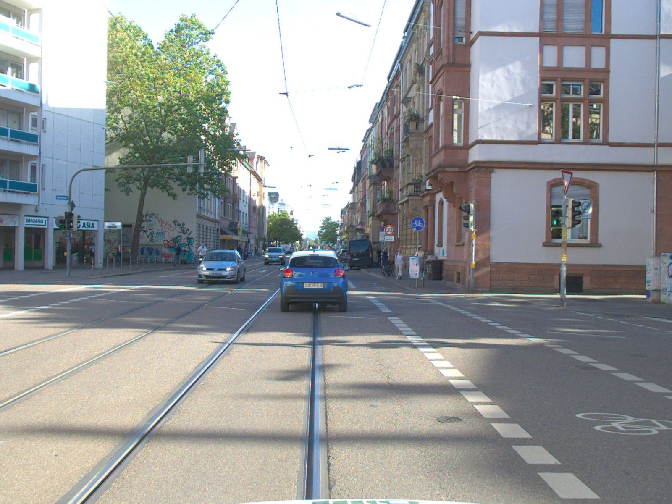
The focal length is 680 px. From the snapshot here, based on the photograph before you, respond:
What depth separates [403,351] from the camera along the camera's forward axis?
34.0 feet

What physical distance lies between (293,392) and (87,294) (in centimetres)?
1608

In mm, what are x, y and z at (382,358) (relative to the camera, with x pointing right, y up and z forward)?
(662, -1444, 9672)

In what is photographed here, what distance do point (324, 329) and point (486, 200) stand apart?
1505cm

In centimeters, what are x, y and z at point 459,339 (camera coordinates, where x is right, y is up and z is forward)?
(212, -144, 1165)

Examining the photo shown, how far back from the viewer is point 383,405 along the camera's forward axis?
265 inches

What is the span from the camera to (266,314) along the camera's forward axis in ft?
52.9

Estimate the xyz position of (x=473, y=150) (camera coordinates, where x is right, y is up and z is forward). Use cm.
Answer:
(559, 395, 2769)

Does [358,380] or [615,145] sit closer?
[358,380]

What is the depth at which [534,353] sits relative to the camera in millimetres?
10163

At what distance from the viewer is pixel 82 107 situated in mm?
44868

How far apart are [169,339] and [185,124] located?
45.3m

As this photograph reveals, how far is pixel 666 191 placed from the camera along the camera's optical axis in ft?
87.5

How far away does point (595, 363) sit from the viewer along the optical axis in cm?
943

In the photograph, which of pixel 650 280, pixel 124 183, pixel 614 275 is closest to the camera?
pixel 650 280

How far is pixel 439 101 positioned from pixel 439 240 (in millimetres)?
9394

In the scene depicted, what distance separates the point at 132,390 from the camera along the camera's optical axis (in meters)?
7.29

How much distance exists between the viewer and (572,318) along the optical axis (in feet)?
55.5

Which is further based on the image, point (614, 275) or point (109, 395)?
point (614, 275)

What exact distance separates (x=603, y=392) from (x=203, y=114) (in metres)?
53.1

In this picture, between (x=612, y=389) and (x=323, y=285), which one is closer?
(x=612, y=389)

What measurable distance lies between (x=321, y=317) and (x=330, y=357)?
586 cm

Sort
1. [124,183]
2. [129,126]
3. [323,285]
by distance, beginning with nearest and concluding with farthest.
[323,285]
[124,183]
[129,126]
